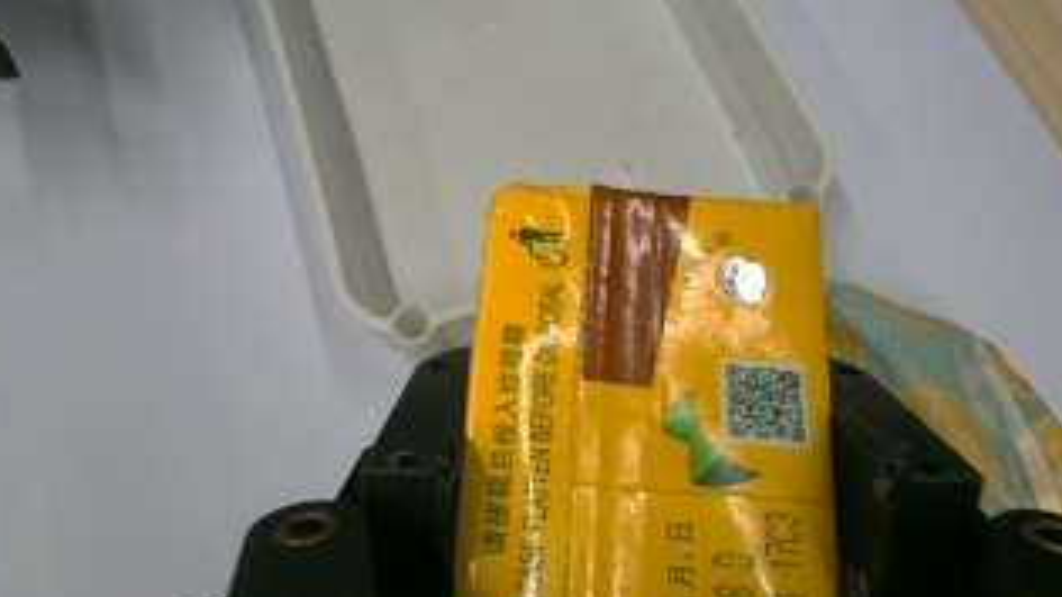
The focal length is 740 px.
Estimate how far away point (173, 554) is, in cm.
27.5
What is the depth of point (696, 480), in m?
0.073
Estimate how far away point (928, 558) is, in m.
0.068
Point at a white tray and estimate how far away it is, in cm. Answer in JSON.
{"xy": [480, 65], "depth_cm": 35.7}
